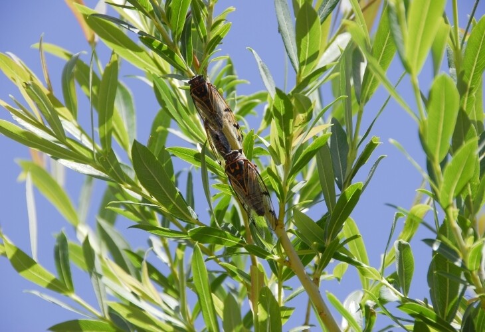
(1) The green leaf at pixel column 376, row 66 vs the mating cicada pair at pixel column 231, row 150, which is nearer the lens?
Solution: green leaf
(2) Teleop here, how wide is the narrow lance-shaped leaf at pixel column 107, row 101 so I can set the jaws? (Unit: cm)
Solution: 0.6
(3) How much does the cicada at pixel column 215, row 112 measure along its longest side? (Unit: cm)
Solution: 3.2
